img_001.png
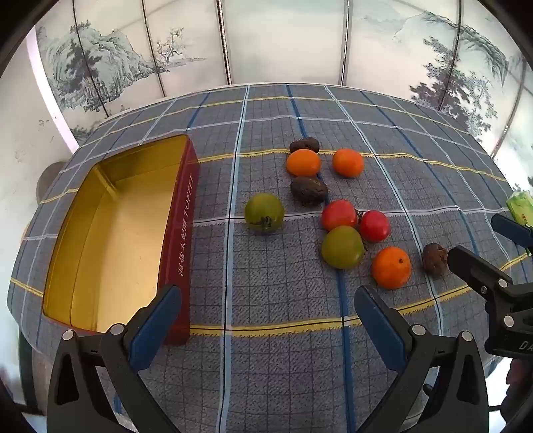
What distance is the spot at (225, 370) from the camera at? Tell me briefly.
The spot at (225, 370) sits about 5.0 inches away.
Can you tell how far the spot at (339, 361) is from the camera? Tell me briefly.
That's 4.9 inches.
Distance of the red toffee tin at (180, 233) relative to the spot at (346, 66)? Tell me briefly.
Around 36.1 inches.
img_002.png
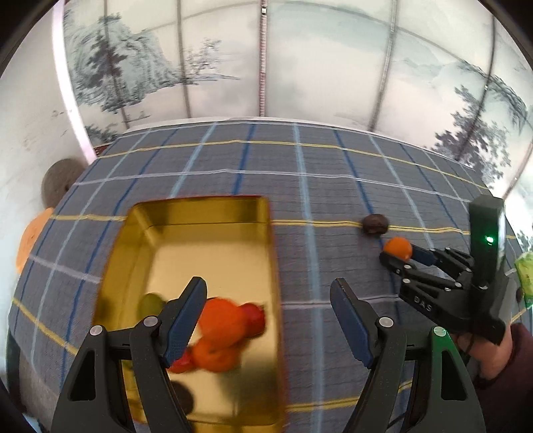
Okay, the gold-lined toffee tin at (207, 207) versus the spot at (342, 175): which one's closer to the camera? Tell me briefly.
The gold-lined toffee tin at (207, 207) is nearer.
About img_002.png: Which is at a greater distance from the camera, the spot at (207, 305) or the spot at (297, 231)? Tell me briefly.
The spot at (297, 231) is farther.
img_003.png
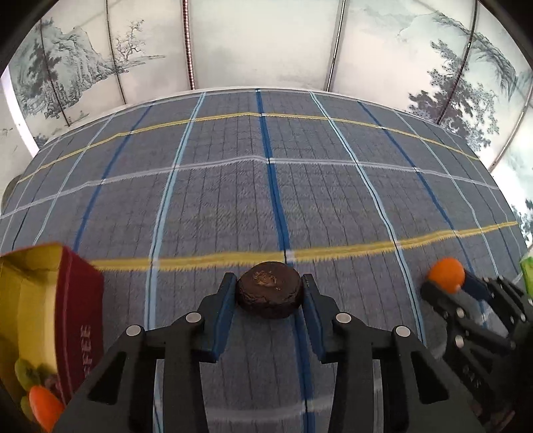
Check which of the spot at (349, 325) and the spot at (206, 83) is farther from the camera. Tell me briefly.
The farther one is the spot at (206, 83).
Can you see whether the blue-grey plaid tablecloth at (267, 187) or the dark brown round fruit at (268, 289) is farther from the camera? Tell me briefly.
The blue-grey plaid tablecloth, it's more distant.
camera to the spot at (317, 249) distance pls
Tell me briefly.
The camera is 6.0 inches from the spot at (317, 249).
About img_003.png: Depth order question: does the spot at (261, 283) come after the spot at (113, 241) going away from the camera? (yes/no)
no
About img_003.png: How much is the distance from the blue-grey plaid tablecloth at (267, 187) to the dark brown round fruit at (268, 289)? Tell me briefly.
That's roughly 4.2 inches.
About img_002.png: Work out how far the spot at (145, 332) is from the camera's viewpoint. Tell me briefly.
Around 2.4 inches.
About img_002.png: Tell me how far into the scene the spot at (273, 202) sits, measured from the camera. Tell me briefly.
11.4 inches, roughly.
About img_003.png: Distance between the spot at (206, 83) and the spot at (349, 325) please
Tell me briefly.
Close to 30.8 inches.
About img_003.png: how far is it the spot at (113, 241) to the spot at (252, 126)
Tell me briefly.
Straight line: 8.3 inches.
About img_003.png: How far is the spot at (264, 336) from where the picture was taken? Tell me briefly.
The depth is 4.6 inches.
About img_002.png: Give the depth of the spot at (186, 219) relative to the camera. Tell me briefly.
Maybe 9.8 inches.
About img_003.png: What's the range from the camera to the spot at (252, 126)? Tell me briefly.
Depth: 9.6 inches.
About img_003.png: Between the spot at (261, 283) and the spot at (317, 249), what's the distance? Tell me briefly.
I get 2.5 inches.
